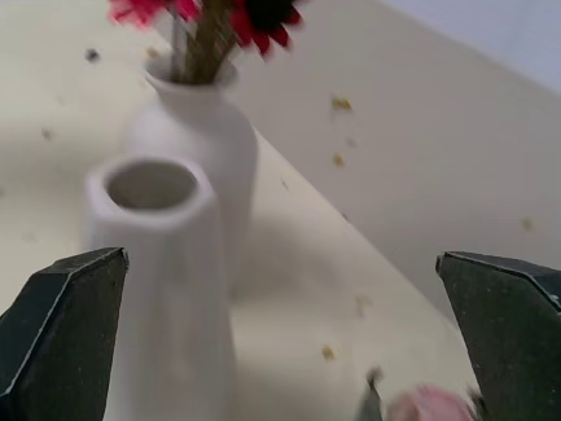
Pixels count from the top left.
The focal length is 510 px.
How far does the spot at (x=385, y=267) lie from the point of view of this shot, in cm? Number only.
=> 37.2
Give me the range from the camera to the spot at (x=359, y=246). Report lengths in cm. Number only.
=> 38.5
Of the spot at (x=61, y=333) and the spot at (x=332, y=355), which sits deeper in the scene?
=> spot at (x=332, y=355)
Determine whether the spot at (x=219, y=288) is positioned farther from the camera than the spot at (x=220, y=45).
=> No
